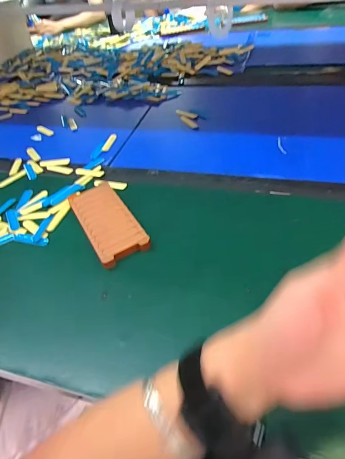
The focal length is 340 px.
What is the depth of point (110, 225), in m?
0.526
